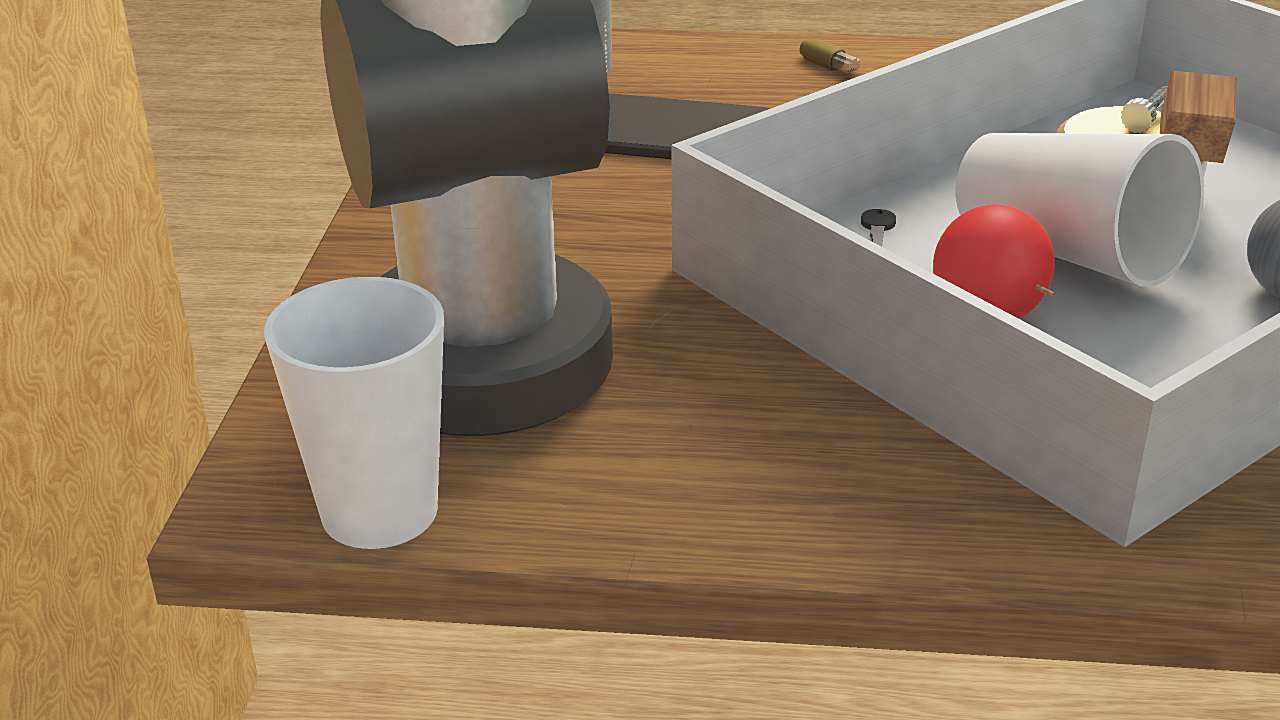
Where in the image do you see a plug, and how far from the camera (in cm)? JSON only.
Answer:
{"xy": [828, 56], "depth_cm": 108.3}

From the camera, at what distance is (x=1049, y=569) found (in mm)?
660

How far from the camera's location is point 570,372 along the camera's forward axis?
74.1 cm

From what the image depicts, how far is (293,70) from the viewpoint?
2857 mm

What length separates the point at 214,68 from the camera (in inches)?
112.95

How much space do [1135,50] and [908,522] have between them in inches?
19.74

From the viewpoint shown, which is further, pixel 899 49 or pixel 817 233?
pixel 899 49

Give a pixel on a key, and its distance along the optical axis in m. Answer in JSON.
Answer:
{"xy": [878, 223], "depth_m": 0.895}

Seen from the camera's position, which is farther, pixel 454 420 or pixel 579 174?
pixel 579 174

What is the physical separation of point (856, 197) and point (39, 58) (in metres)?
0.561

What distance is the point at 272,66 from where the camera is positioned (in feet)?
9.426

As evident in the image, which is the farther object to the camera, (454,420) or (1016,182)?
(1016,182)

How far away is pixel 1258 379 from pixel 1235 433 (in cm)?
2.6

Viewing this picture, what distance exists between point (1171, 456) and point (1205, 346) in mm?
152

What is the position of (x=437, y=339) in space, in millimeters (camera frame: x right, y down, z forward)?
(-81, -8, 637)

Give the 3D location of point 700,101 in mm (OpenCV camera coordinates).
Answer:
(39, -167, 1031)

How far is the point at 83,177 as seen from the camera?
114.9 centimetres

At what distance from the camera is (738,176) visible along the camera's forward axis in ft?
2.611

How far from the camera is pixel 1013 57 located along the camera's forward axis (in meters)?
0.969
